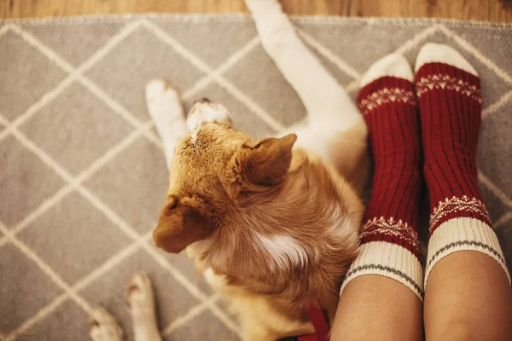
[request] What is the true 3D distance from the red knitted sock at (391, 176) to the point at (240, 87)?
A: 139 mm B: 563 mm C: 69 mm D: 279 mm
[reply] D
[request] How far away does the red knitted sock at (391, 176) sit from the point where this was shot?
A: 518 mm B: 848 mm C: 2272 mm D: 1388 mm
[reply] B
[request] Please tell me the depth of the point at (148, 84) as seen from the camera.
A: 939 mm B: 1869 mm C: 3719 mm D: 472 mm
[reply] A
